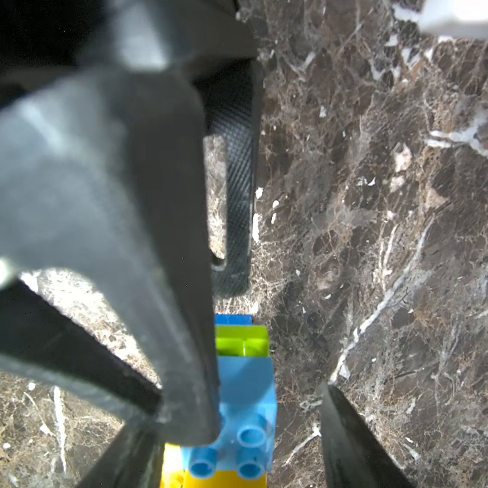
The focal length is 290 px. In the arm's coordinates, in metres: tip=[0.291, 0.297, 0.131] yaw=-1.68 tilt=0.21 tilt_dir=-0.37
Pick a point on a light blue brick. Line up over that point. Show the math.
Light blue brick: pixel (247, 374)
Where the gripper would land: (240, 401)
Gap right in the image: about 0.003 m
Gap up in the image: about 0.003 m
Image right, in the arm's axes = (cos(yaw), sin(yaw)) = (cos(-1.68), sin(-1.68)) = (-0.109, -0.994)
Image up, in the arm's axes = (-sin(yaw), cos(yaw)) = (0.994, -0.109)
Move = gap right * image right + gap up * image up = 0.003 * (-0.109, -0.994) + 0.003 * (0.994, -0.109) = (0.003, -0.003) m
Target = tip + move = (0.291, 0.297) + (0.003, -0.003) = (0.294, 0.294) m
Length of the move = sqrt(0.003^2 + (-0.003)^2) = 0.004 m
Already lined up (within 0.02 m)? 0.004 < 0.02, so yes
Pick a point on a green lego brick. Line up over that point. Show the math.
Green lego brick: pixel (241, 341)
Where the gripper would land: (240, 401)
Gap right in the image: about 0.001 m
Gap up in the image: about 0.008 m
Image right, in the arm's axes = (cos(yaw), sin(yaw)) = (cos(-1.68), sin(-1.68)) = (-0.109, -0.994)
Image up, in the arm's axes = (-sin(yaw), cos(yaw)) = (0.994, -0.109)
Move = gap right * image right + gap up * image up = 0.001 * (-0.109, -0.994) + 0.008 * (0.994, -0.109) = (0.008, -0.002) m
Target = tip + move = (0.291, 0.297) + (0.008, -0.002) = (0.299, 0.295) m
Length of the move = sqrt(0.008^2 + (-0.002)^2) = 0.008 m
Already lined up (within 0.02 m)? 0.008 < 0.02, so yes
